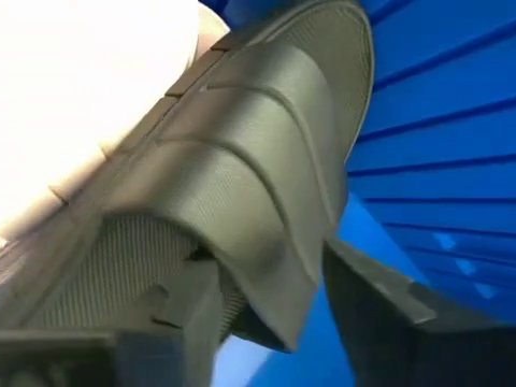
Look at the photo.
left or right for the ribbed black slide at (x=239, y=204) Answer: Left
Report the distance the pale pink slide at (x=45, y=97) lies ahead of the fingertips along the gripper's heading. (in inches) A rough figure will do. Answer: Around 2in
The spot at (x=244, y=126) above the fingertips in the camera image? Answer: Yes
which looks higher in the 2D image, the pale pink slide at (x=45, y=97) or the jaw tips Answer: The pale pink slide at (x=45, y=97)
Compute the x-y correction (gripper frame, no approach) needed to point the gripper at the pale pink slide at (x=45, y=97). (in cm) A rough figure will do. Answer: Left: 9cm; up: 4cm
